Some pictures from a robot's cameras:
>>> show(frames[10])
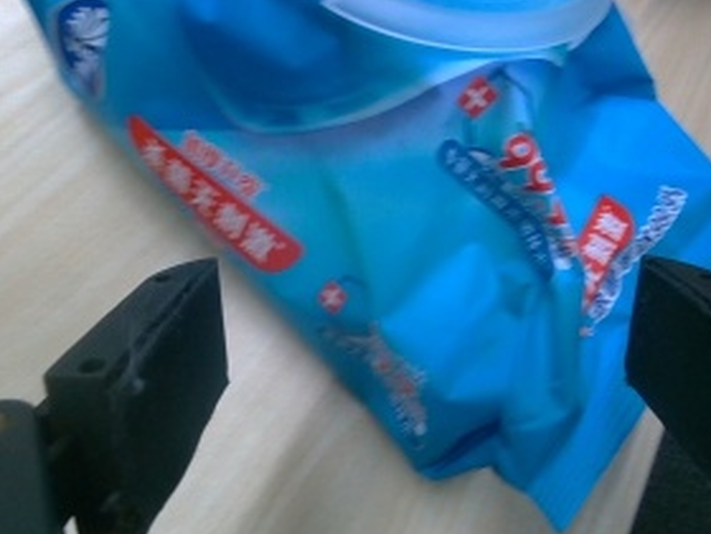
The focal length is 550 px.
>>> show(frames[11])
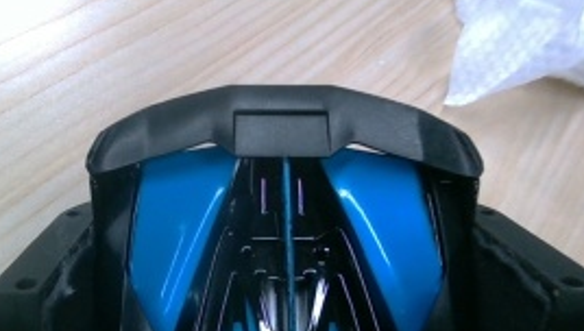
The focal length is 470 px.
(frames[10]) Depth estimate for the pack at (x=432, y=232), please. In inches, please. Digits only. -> 4.9
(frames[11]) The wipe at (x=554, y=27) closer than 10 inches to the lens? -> yes
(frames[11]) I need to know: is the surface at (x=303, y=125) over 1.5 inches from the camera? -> yes
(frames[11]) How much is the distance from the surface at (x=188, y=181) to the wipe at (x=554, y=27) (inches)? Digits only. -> 4.9
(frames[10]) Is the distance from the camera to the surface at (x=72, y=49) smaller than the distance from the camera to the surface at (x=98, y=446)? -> no
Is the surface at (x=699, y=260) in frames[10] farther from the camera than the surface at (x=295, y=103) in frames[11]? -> yes
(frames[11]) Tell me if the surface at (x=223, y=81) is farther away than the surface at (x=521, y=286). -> yes
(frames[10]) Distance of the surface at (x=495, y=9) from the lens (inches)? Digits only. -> 4.4
